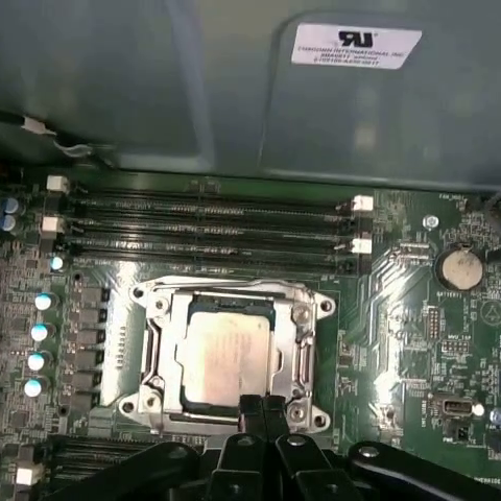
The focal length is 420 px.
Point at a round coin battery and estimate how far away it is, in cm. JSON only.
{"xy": [457, 269], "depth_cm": 20.3}
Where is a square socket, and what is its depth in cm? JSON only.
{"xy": [147, 360], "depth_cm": 20.0}
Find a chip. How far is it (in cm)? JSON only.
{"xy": [224, 360], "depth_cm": 19.7}
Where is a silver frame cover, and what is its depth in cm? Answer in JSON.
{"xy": [307, 313], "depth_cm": 20.1}
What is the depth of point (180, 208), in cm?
21.2
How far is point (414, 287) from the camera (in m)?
0.208
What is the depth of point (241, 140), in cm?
17.3
